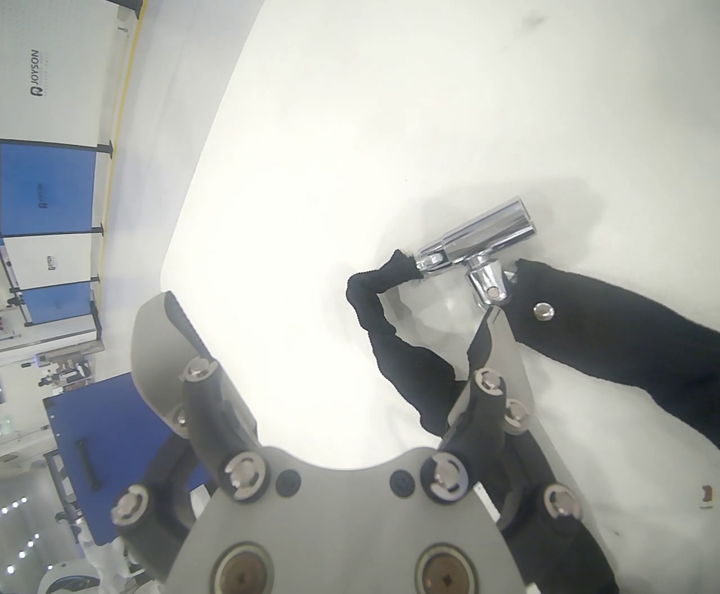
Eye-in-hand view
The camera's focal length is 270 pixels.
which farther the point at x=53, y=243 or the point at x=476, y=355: the point at x=53, y=243
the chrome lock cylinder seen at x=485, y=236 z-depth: 11.8 cm
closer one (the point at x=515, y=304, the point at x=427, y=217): the point at x=515, y=304
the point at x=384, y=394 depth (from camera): 18.6 cm
